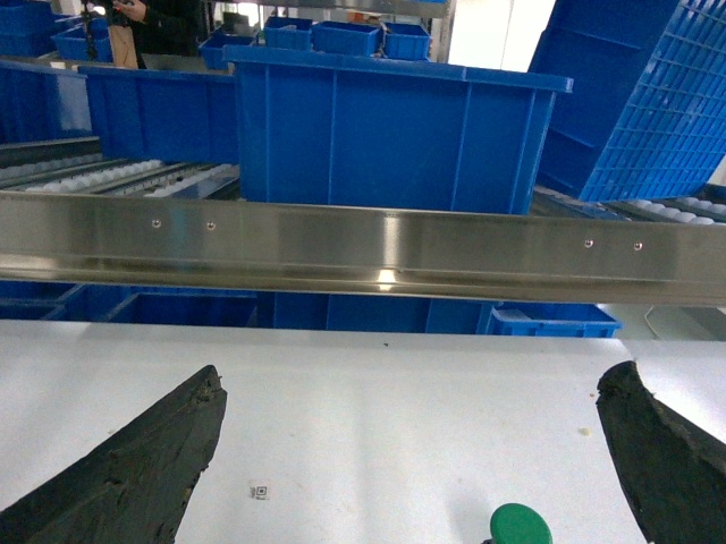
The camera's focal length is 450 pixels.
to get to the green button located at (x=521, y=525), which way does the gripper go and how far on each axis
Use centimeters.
9.1 to the right; 22.2 down; 10.0 forward
